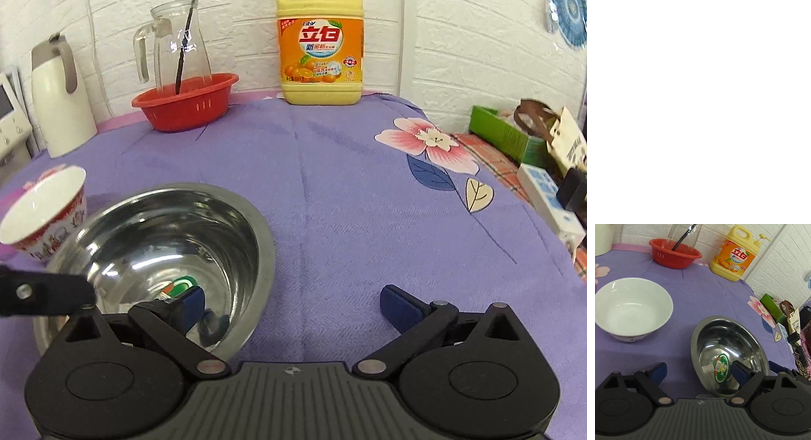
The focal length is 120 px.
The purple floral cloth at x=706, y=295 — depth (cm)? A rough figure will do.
32
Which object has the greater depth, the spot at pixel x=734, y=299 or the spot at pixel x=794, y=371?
spot at pixel x=734, y=299
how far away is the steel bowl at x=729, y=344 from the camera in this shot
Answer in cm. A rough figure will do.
19
